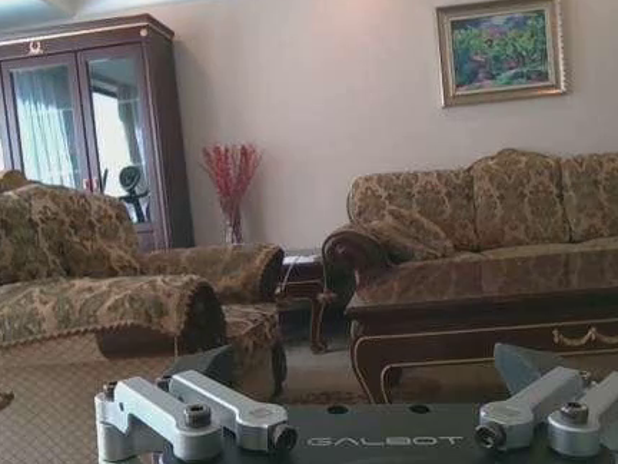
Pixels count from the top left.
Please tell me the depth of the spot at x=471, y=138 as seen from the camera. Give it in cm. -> 348.0 centimeters
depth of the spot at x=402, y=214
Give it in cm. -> 285.4 centimeters
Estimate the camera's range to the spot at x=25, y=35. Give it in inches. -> 135.7 inches
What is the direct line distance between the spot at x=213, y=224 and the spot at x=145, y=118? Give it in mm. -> 817 millimeters
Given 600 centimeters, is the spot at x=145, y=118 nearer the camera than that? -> yes
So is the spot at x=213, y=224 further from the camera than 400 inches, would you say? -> no
